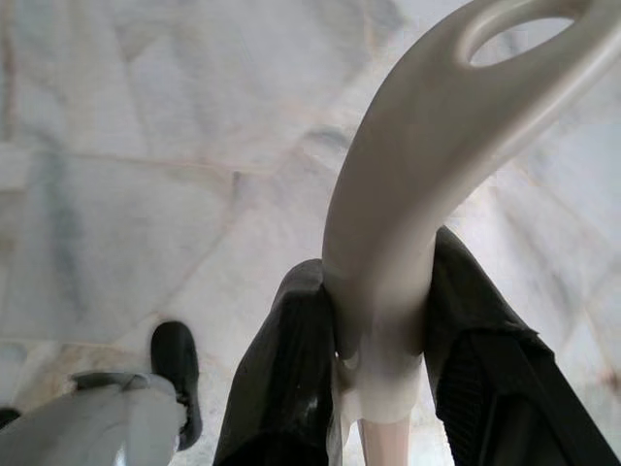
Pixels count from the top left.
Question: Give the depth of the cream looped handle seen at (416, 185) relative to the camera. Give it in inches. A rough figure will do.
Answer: 2 inches.

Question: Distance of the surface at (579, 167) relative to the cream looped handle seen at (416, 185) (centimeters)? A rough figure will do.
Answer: 93 centimeters.

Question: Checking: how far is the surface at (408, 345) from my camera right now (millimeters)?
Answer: 77 millimeters.

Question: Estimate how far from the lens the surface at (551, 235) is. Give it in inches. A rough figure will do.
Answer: 31 inches.

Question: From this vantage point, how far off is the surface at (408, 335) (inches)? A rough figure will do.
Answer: 3 inches.

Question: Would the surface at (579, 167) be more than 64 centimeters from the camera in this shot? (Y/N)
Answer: Y.

